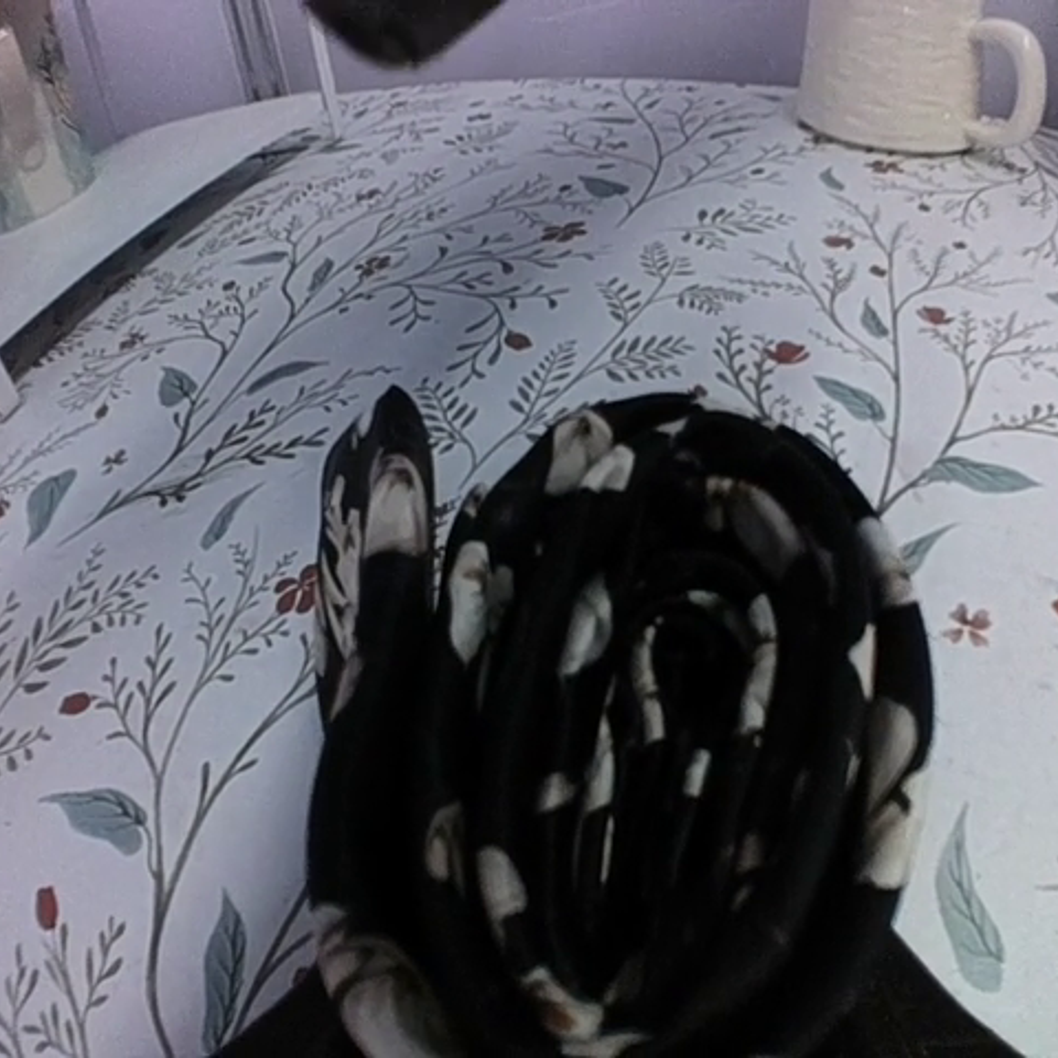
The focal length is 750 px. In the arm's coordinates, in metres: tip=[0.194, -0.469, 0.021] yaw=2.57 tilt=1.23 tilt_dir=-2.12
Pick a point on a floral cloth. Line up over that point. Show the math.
Floral cloth: at (984, 329)
Where the gripper would land: (619, 898)
Error right in the picture ≈ 0.114 m
Error up in the picture ≈ 0.163 m
Picture right, in the arm's axes = (cos(yaw), sin(yaw)) = (cos(2.57), sin(2.57)) = (-0.841, 0.541)
Picture up, in the arm's axes = (-sin(yaw), cos(yaw)) = (-0.541, -0.841)
Move = error right * picture right + error up * picture up = 0.114 * (-0.841, 0.541) + 0.163 * (-0.541, -0.841) = (-0.184, -0.075) m
Target = tip + move = (0.194, -0.469) + (-0.184, -0.075) = (0.010, -0.544) m
Distance to move = sqrt((-0.184)^2 + (-0.075)^2) = 0.199 m
Lined up already (within 0.02 m)? 0.199 >= 0.02, so no
